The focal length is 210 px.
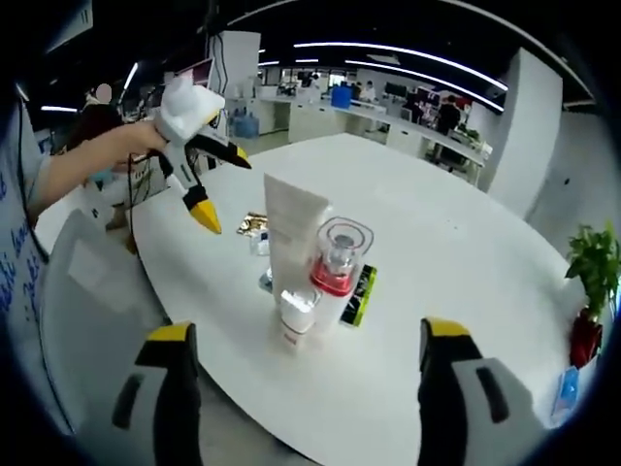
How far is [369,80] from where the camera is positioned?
3.843 meters

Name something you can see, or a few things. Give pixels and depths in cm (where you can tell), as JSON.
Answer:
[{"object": "grey mesh chair", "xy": [87, 282]}, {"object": "tall white tube", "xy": [294, 233], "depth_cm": 16.2}, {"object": "red collar", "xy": [332, 282], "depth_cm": 15.5}, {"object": "small white bottle", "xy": [296, 316], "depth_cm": 15.5}]

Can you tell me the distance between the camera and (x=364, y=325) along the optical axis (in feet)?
0.830

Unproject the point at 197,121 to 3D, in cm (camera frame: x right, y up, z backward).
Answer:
(-12.7, 12.6, -18.3)

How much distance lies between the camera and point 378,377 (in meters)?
0.195

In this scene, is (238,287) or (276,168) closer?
(238,287)

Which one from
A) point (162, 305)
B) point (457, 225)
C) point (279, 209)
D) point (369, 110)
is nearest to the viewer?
point (279, 209)

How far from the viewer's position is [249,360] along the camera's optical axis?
204mm

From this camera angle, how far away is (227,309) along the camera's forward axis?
25.6 cm

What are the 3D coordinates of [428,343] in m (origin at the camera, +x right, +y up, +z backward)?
(0.057, -0.053, -0.074)

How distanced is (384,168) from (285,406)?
762 millimetres

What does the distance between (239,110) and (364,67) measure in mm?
3328

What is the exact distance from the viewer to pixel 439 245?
1.296ft

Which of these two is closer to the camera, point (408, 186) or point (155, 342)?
point (155, 342)

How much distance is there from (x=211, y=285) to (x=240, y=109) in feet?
13.005

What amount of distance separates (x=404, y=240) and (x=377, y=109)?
4.040m

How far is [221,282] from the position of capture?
28.9cm

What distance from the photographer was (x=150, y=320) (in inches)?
8.62
